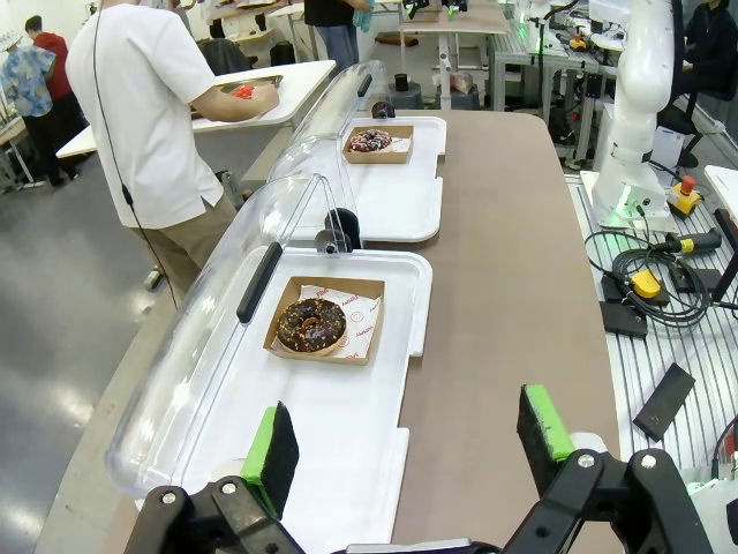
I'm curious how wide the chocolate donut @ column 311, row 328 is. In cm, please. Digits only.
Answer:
9.2
